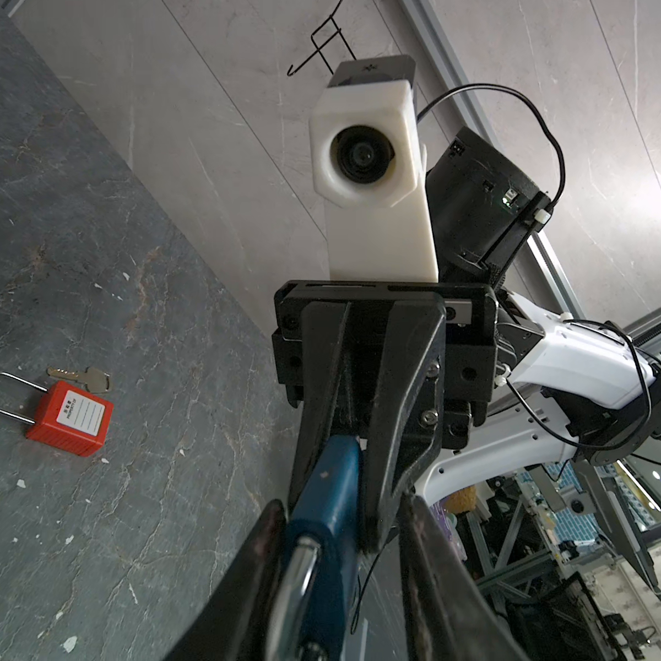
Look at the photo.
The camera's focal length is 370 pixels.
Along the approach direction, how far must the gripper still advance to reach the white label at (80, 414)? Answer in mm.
162 mm

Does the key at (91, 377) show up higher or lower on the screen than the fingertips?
higher

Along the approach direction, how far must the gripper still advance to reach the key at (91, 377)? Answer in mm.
212 mm

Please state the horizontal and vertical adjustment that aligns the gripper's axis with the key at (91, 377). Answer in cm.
left: 22.4 cm; down: 10.8 cm

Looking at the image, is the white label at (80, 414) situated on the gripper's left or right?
left

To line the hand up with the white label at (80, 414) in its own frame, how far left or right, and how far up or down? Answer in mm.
left: 201 mm; down: 105 mm

